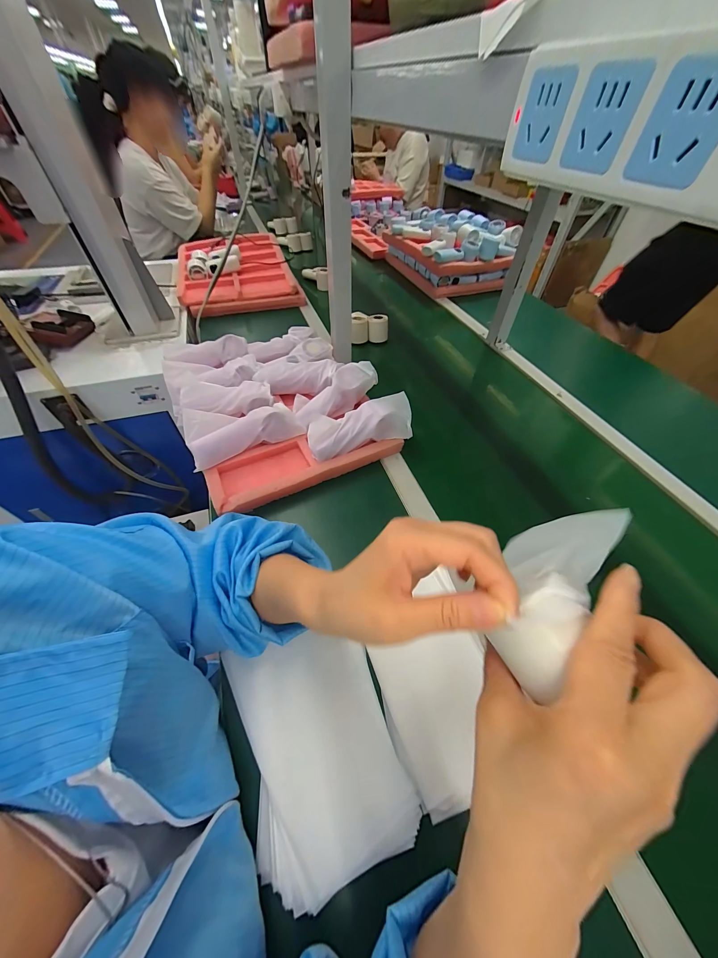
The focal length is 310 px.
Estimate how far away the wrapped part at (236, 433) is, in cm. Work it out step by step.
Opposite edges: (188, 448), (290, 409)
Actual span ≈ 18.3 cm
Apparent span = √((290 − 188)² + (448 − 409)²) = 109 px
Distance from the camera = focal length × actual span / apparent span = 310 × 18.3 / 109 = 52.0 cm
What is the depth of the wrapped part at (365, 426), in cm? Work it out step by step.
Opposite edges: (307, 440), (411, 413)
Actual span ≈ 18.9 cm
Apparent span = √((411 − 307)² + (440 − 413)²) = 107 px
Distance from the camera = focal length × actual span / apparent span = 310 × 18.9 / 107 = 54.8 cm
